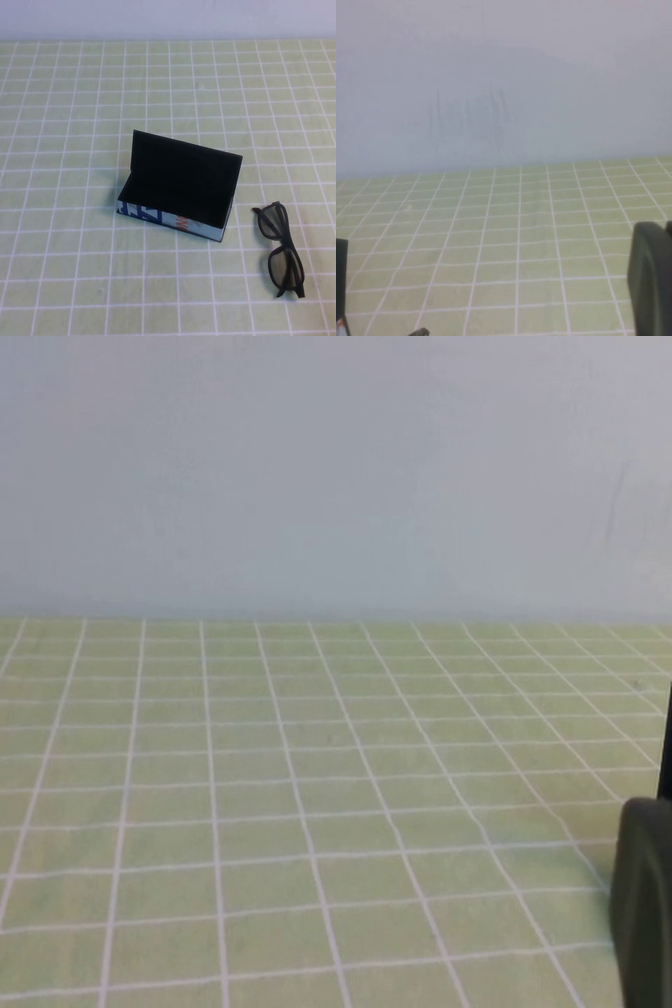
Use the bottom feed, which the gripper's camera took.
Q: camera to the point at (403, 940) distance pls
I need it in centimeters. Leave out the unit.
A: 37.7
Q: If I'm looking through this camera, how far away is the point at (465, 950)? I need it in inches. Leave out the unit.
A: 14.7
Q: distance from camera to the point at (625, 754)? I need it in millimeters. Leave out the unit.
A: 557
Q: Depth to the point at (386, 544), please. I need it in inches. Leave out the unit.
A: 30.0
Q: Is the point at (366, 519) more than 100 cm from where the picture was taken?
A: No
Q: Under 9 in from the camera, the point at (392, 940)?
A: No
